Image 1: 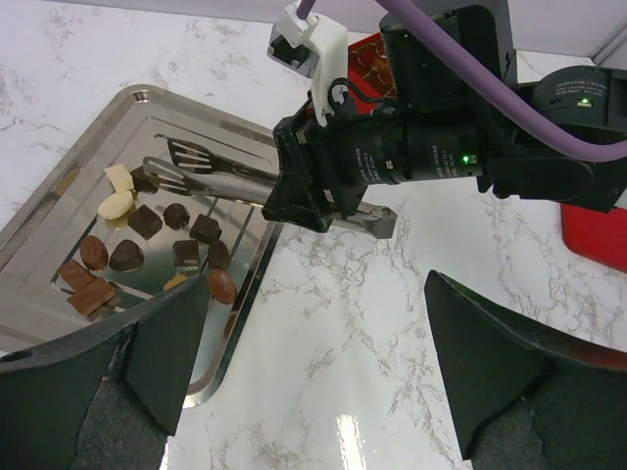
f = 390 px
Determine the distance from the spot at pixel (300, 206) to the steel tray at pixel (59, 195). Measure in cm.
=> Approx. 27.9 cm.
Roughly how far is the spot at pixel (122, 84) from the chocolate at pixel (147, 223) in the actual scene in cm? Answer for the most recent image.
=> Approx. 22.9 cm.
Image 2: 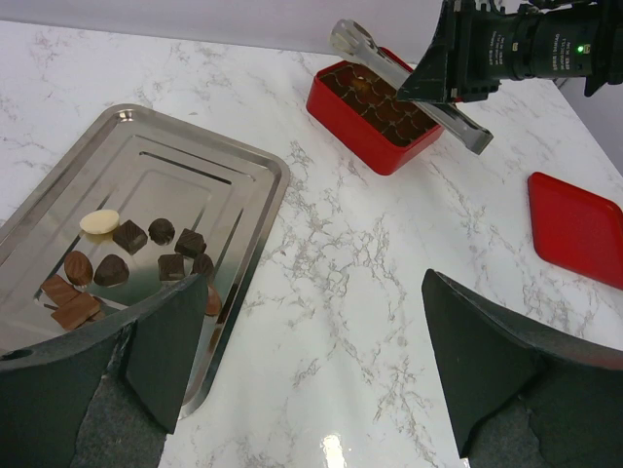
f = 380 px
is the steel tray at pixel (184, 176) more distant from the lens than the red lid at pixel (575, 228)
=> Nope.
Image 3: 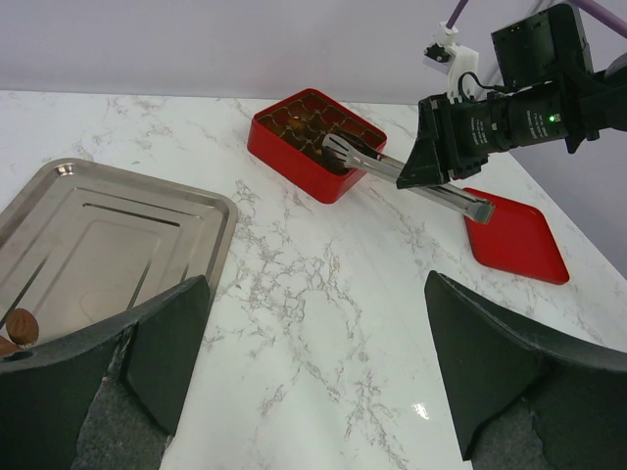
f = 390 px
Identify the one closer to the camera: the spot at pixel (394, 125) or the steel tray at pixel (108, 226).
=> The steel tray at pixel (108, 226).
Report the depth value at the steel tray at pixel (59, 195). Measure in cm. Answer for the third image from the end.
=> Approx. 41.7 cm.
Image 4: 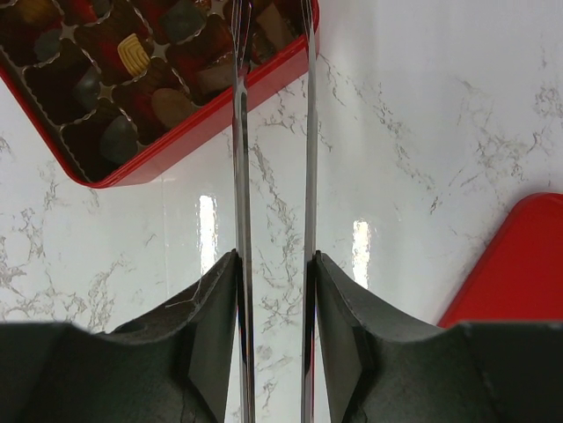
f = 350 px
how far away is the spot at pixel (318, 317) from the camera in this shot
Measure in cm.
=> Approx. 12.8 cm.
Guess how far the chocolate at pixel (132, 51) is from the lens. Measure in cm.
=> Approx. 22.8 cm.
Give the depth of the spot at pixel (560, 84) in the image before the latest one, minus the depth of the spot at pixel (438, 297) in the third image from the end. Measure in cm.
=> 21.3 cm.
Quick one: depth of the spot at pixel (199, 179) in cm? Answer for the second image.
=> Approx. 49.3 cm.
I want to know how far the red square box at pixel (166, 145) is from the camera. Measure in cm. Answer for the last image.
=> Approx. 20.9 cm.
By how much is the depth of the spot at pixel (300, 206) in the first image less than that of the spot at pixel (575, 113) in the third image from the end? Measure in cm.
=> 49.7 cm.
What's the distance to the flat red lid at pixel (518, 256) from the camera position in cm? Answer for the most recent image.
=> Approx. 24.3 cm.
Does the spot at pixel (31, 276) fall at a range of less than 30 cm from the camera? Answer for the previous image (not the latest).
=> Nope.
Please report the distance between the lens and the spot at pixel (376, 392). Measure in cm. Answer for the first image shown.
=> Approx. 40.0 cm.
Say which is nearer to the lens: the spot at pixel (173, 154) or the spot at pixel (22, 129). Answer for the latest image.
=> The spot at pixel (173, 154).
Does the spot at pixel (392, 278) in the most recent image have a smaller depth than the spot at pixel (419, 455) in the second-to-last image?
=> Yep.
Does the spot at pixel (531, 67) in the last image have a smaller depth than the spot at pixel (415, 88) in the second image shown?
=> Yep.
